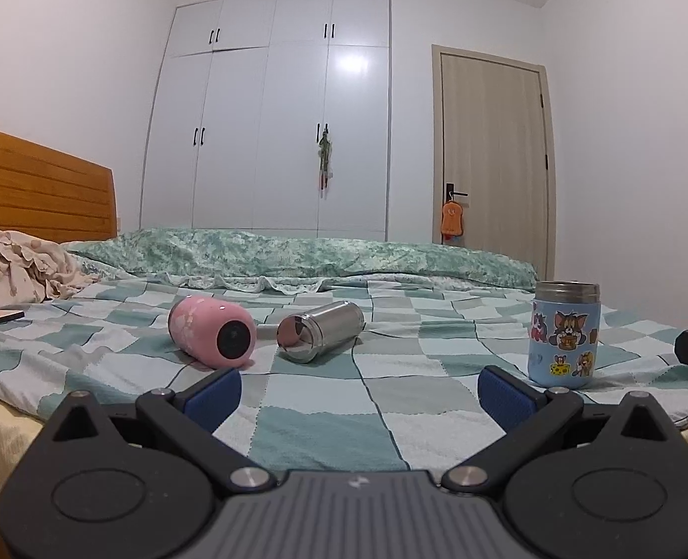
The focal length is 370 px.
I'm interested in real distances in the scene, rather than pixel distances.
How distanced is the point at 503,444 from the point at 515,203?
260.4 cm

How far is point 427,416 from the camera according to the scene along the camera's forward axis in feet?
0.96

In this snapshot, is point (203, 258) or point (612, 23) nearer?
point (203, 258)

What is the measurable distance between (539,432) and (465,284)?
44.01 inches

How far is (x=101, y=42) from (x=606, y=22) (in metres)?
3.02

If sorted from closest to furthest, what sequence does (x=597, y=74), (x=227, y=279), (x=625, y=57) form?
(x=227, y=279) → (x=625, y=57) → (x=597, y=74)

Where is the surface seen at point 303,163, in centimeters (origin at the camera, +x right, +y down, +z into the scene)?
(-26.5, -74.6, 233.5)

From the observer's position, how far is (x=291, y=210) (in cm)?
236.0

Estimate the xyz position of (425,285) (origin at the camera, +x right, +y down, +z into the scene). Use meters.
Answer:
(0.244, 0.018, 1.114)

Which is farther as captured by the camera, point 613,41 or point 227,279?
point 613,41

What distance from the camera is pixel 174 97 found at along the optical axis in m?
2.31

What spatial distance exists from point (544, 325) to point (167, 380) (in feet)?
1.29

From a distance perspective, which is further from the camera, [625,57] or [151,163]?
[151,163]

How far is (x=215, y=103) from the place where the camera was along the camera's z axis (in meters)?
2.31

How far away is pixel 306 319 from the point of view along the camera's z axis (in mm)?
459

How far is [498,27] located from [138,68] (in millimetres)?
2666

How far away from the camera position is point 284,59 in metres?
2.27

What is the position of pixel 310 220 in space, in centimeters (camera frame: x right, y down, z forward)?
(-21.3, -37.8, 236.4)

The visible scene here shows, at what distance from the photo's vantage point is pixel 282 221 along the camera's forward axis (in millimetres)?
2366

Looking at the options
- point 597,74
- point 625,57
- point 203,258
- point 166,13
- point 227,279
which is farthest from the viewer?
point 166,13

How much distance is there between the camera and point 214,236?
4.466ft

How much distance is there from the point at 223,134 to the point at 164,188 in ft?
1.84

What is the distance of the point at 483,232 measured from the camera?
2362 millimetres
